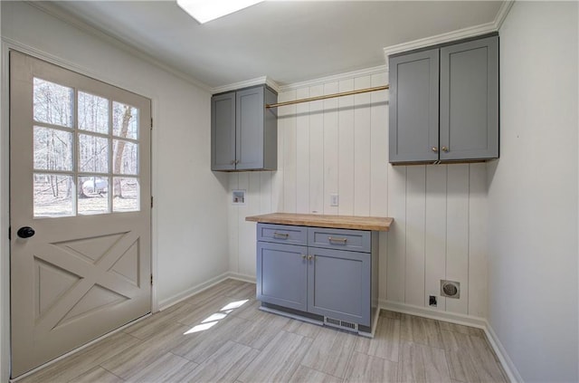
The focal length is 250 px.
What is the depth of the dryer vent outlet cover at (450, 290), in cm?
228.3
